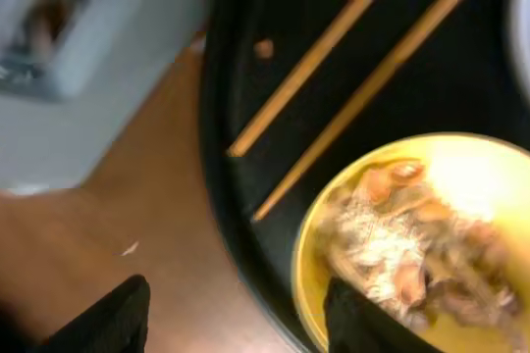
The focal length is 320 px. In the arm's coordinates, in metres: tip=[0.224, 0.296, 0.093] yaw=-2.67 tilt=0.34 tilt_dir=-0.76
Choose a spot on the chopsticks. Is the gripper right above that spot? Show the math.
Chopsticks: pixel (302, 73)
Going straight down, the gripper lands at: (254, 216)
Offset right in the image ≈ 0.027 m
Offset up in the image ≈ 0.083 m
Image right, in the arm's axes = (cos(yaw), sin(yaw)) = (cos(-2.67), sin(-2.67)) = (-0.891, -0.454)
Image up, in the arm's axes = (-sin(yaw), cos(yaw)) = (0.454, -0.891)
Move = offset right · image right + offset up · image up = 0.027 · (-0.891, -0.454) + 0.083 · (0.454, -0.891) = (0.014, -0.086) m
New position = tip + move = (0.224, 0.296) + (0.014, -0.086) = (0.238, 0.210) m
Length of the move = √(0.014² + (-0.086)²) = 0.087 m
Lined up (within 0.02 m)? 0.087 ≥ 0.02, so no
